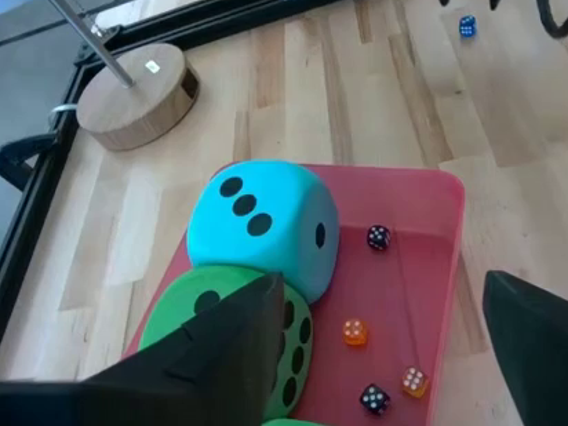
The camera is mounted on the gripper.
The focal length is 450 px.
### Say left or right: where is the gripper relative to the teal die seen at x=262, y=226 in the picture?
right

### To steer the gripper toward the green die seen at x=303, y=331, which vertical direction in the image is correct?
down

### If the gripper stays perfectly still, does the green die seen at x=303, y=331 have to move to the right to line up with it?
yep

### Direction in the image for moving the green die seen at x=303, y=331 to the teal die seen at x=262, y=226? Answer up or down.
up

